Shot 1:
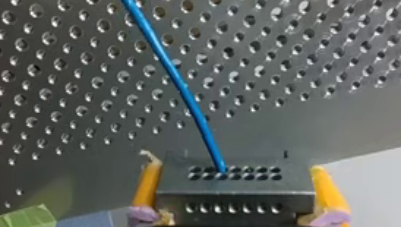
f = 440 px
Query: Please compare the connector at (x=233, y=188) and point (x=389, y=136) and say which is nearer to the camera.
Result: the connector at (x=233, y=188)
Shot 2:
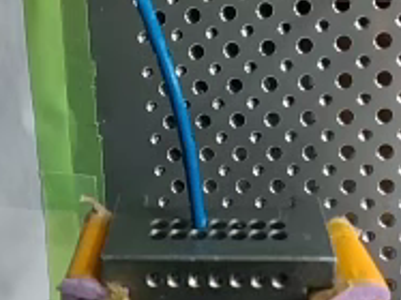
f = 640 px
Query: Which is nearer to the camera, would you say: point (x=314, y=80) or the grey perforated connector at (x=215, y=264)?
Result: the grey perforated connector at (x=215, y=264)
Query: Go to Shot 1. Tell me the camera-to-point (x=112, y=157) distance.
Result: 36.7 cm
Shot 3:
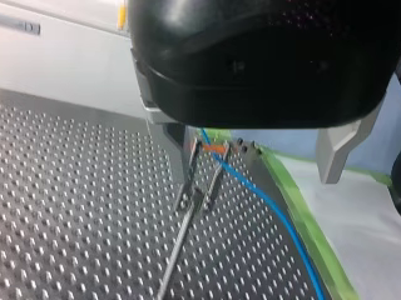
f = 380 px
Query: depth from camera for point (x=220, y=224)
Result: 47.8 cm
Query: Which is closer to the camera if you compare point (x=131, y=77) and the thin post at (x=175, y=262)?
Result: the thin post at (x=175, y=262)
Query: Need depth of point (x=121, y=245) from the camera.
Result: 39.7 cm
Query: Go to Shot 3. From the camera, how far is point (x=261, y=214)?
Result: 52.9 cm
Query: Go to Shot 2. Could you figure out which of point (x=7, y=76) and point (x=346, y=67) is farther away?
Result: point (x=7, y=76)
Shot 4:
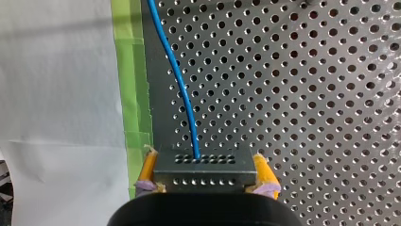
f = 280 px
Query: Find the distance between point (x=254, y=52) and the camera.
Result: 33.2 cm
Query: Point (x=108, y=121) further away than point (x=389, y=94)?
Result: yes
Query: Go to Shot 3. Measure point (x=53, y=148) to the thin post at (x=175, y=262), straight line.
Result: 28.1 cm
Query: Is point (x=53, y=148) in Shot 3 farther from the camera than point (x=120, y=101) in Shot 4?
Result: yes
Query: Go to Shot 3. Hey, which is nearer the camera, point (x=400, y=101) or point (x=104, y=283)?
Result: point (x=104, y=283)
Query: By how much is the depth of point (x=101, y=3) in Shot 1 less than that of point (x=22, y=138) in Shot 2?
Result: 10.0 cm
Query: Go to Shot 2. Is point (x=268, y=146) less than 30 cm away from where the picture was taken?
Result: no
